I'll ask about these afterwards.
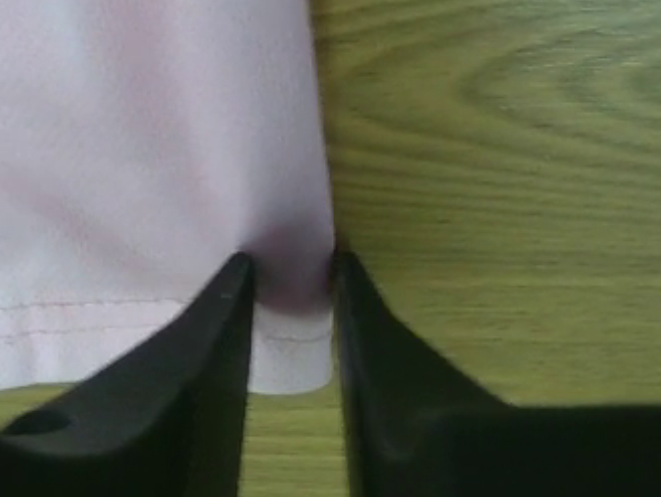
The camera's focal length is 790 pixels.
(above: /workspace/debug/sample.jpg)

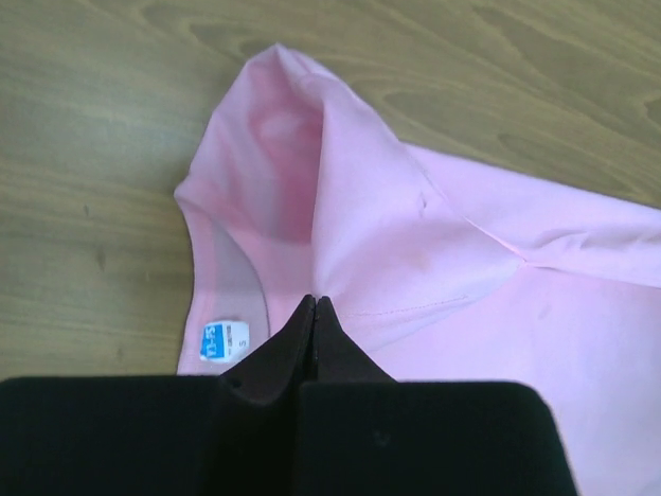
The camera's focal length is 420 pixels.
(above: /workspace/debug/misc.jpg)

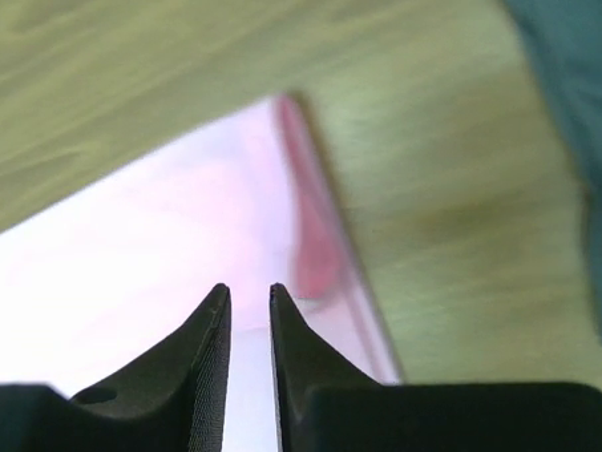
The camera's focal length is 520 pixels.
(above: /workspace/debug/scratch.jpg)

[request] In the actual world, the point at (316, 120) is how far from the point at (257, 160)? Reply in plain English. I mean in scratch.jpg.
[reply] The Euclidean distance from the point at (316, 120) to the point at (257, 160) measures 31 mm.
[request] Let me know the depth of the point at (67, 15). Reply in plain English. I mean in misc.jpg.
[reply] The distance between the lens and the point at (67, 15) is 202 mm.
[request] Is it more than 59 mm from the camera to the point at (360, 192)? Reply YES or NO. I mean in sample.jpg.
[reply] YES
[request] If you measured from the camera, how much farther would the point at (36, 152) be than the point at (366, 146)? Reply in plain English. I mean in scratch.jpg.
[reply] With the point at (366, 146) set to zero depth, the point at (36, 152) sits at 68 mm.
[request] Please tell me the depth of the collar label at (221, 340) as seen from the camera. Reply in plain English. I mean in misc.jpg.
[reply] The image puts the collar label at (221, 340) at a depth of 250 mm.
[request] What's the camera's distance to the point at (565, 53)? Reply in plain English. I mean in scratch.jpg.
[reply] The distance from the camera to the point at (565, 53) comes out to 152 mm.
